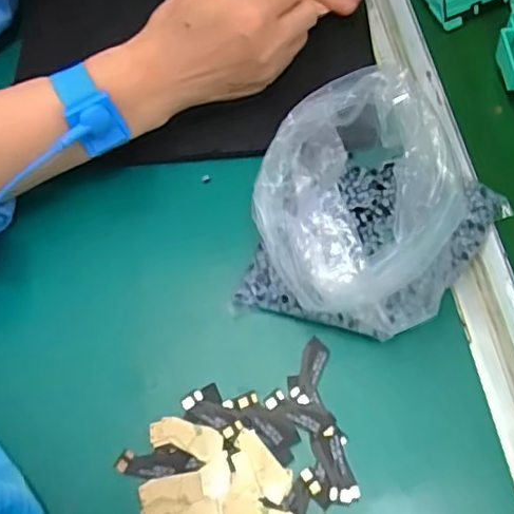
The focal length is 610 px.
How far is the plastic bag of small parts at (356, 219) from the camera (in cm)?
31.9
